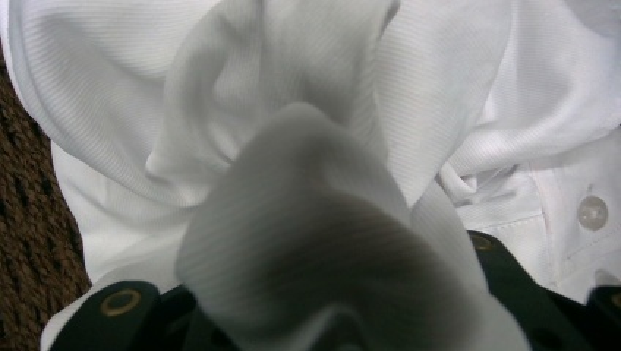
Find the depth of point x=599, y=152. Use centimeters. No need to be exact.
approx. 12 centimeters
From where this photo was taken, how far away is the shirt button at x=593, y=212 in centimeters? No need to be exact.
approx. 12 centimeters
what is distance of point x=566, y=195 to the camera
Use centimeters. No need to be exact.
approx. 12 centimeters
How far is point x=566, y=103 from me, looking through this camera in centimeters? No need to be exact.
approx. 10 centimeters
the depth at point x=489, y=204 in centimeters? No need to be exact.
approx. 11 centimeters
